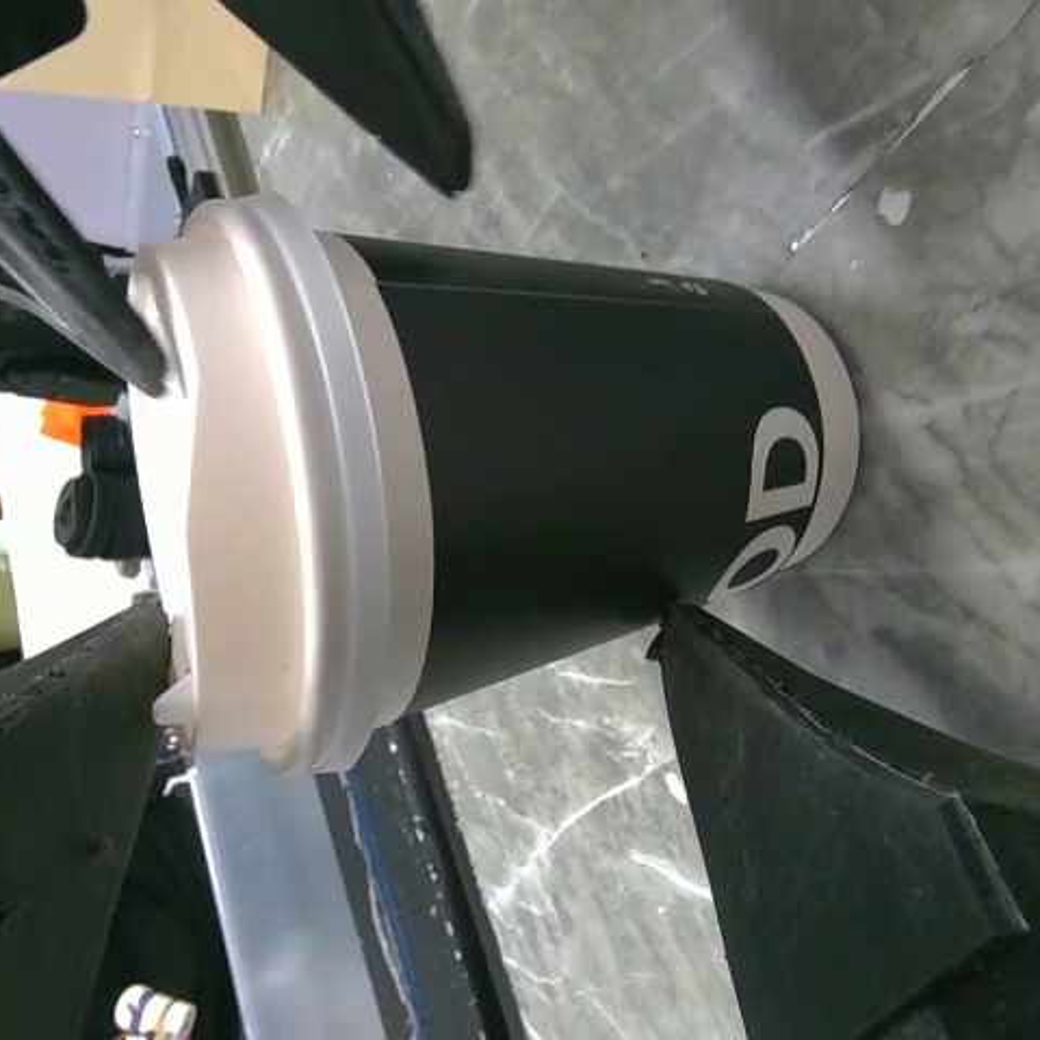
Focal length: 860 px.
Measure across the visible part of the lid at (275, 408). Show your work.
True size ≈ 7.8 cm
Edge pixels: (259, 198), (305, 768)
Apparent size = √((305 - 259)² + (768 - 198)²) = 572 px
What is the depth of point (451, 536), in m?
0.11
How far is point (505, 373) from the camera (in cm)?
11.6
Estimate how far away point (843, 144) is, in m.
0.15
